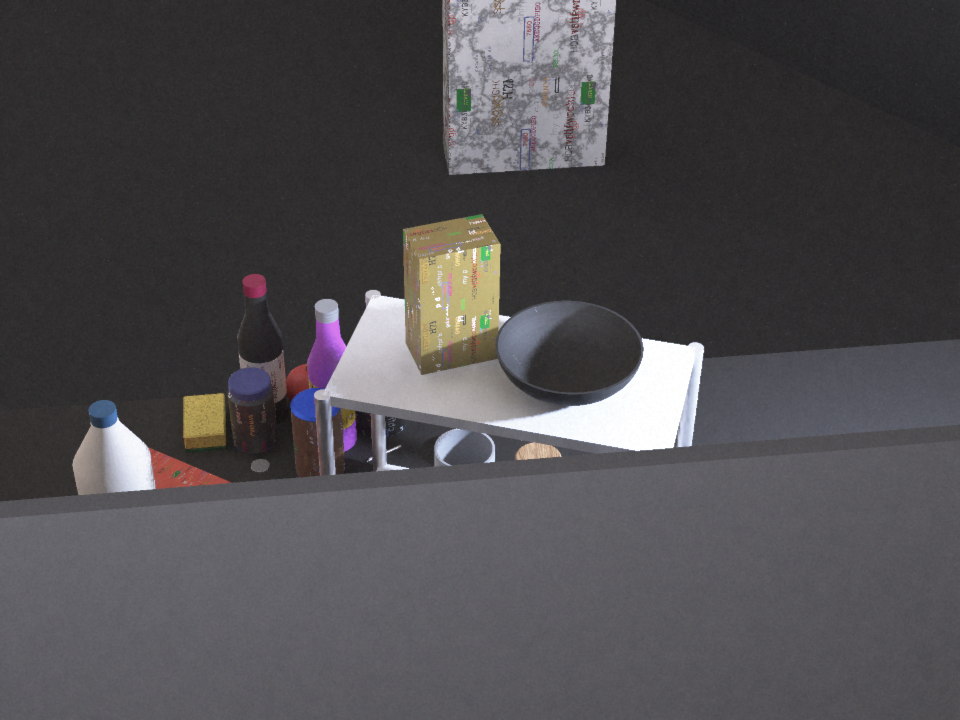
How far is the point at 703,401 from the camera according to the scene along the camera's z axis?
7.549 feet

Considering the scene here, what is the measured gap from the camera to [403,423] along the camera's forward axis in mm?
2237

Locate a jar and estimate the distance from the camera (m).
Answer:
(252, 410), 2.150 m

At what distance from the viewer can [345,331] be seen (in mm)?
3568

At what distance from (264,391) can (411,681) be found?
710mm

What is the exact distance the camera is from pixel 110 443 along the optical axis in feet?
5.953

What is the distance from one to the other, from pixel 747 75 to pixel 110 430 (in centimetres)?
300.5

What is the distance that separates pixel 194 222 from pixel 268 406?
1.811 metres

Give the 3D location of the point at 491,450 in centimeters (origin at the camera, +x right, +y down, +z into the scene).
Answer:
(1.5, 11.5, 206.0)

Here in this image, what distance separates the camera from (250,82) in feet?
14.421

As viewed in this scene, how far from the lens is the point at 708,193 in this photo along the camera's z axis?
400.2cm

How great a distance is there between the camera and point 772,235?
12.684 feet

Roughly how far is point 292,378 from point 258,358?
92mm

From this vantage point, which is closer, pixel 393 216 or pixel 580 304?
pixel 580 304

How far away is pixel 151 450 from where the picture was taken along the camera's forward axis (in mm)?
2193

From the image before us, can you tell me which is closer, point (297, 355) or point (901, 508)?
point (901, 508)

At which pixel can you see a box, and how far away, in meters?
[451, 293], 1.814 meters

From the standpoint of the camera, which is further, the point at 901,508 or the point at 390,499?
the point at 901,508

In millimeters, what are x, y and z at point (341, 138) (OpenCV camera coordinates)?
(-357, -571, 4181)
